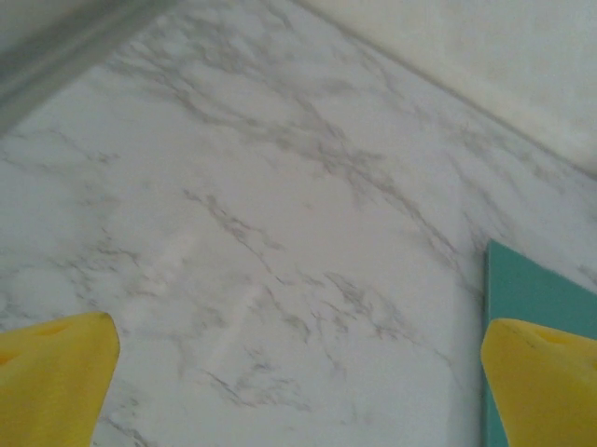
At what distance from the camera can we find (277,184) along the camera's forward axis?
0.341m

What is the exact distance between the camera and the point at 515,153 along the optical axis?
1.555 feet

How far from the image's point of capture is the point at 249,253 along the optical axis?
30.2 centimetres

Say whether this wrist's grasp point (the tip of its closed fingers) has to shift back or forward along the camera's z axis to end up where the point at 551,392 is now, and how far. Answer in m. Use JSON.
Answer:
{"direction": "back", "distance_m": 0.026}

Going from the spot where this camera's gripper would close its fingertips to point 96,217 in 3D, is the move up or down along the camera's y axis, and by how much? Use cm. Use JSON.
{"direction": "up", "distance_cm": 3.3}

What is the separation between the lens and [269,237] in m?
0.314

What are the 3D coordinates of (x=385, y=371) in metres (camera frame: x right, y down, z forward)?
(0.071, 0.119, 0.290)

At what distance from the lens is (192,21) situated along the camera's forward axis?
1.333 ft

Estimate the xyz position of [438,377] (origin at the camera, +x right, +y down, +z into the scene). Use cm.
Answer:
(11.7, 12.9, 30.0)

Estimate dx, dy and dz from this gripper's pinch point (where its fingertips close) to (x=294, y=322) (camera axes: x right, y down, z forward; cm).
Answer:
(-0.3, 5.0, 19.1)

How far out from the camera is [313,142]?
1.241ft

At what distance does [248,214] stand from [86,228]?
0.125 metres

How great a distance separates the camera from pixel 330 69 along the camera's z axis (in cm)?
44.0

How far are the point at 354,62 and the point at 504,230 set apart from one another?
0.270m

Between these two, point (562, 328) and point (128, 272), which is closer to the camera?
point (128, 272)

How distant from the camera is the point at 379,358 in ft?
0.961

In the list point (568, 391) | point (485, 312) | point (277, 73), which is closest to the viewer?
point (568, 391)

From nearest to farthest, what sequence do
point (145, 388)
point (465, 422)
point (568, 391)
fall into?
point (568, 391), point (145, 388), point (465, 422)

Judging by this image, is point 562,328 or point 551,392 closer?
point 551,392

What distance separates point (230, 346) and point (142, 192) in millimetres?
144

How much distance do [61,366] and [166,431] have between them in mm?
191

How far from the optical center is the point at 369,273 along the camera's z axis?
1.074 feet

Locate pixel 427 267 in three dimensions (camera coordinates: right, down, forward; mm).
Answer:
(125, 44, 349)

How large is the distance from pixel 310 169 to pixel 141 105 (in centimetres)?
16.9

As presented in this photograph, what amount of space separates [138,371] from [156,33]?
0.334m

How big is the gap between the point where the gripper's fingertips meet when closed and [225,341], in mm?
187

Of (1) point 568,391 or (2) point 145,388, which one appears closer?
(1) point 568,391
